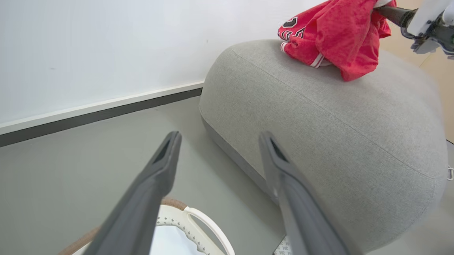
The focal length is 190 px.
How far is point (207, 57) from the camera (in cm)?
79.6
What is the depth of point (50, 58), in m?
0.454
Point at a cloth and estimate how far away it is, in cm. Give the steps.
Pixel: (334, 32)
Endpoints: (328, 0), (363, 75)
Apparent size = sqrt((363 - 328)**2 + (75 - 0)**2) = 83 px
Physical size ~ 16.8 cm
Depth = focal length * physical size / apparent size = 190 * 16.8 / 83 = 38.5 cm
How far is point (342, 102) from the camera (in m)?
0.370
